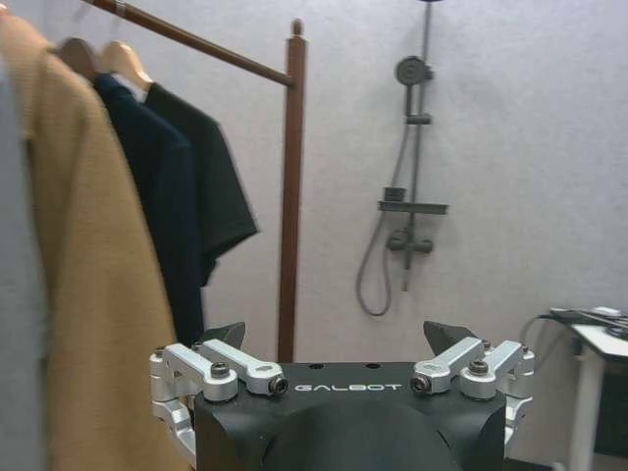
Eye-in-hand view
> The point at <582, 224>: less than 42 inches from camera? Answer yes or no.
no
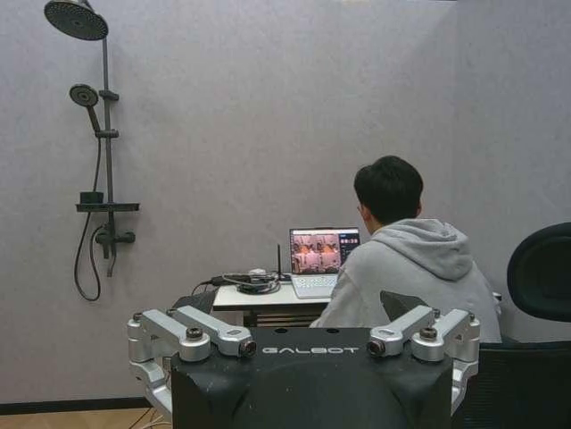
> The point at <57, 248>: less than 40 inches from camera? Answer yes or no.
no
